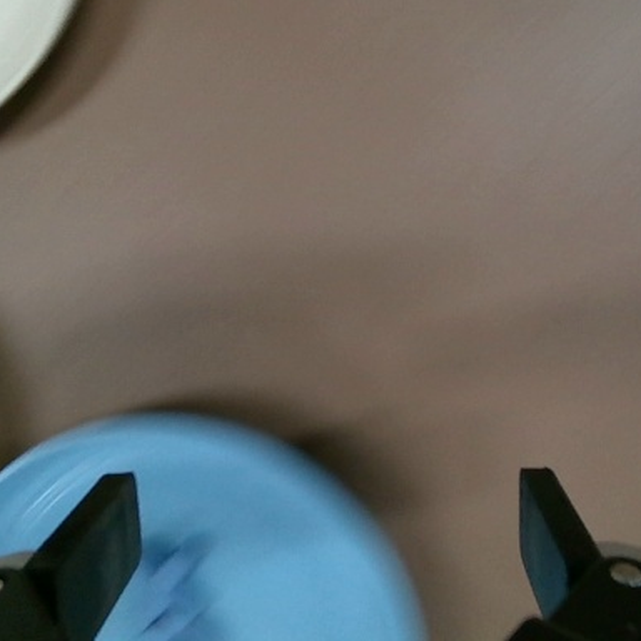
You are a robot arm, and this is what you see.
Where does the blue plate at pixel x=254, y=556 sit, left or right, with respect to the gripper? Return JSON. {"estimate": "left"}
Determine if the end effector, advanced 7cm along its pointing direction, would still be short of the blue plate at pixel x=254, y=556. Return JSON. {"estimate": true}
